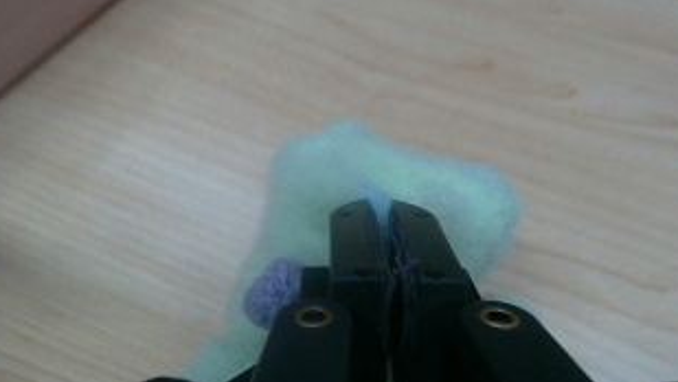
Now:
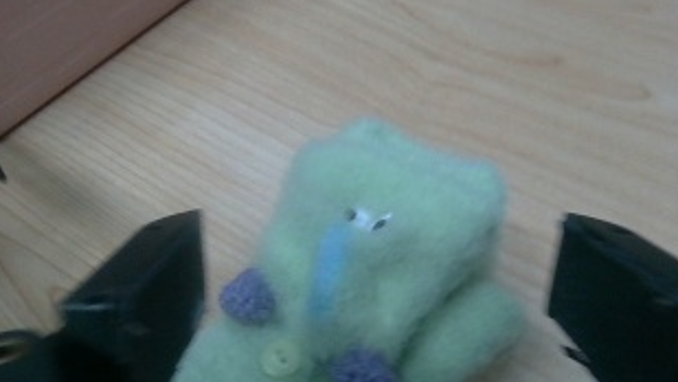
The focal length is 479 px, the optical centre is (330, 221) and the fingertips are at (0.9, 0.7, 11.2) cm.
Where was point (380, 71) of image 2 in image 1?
[319, 85]
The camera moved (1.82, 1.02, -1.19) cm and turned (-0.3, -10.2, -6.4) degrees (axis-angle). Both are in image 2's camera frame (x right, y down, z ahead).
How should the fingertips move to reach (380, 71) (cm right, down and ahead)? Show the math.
Same point in image 1: (319, 85)
Lens distortion: small
Corrected for the turn = (319, 85) rotated by (0.3, 10.2, 6.4) degrees = (420, 85)
Parallax in x = 420 - 380 = 40 px
Pixels from centre = 420 - 330 = 90 px
Depth = (focal length * move right - pixels from centre * move ahead) / parallax = (479 * 1.82 - 90 * (-1.19)) / 40 = (871.78 - (-107.1)) / 40 = 978.88 / 40 = 24.5 cm
Right of the camera = (x - centre x) * depth / focal length = (380 - 330) * 24.5 / 479 = 2.6 cm
Down from the camera = (y - centre y) * depth / focal length = (71 - 221) * 24.5 / 479 = -7.7 cm
From the fingertips = (right, down, depth) - fingertips = (2.6, -7.7, 24.5) - (0.9, 0.7, 11.2) = (1.7, -8.4, 13.3) cm
Between the fingers? no
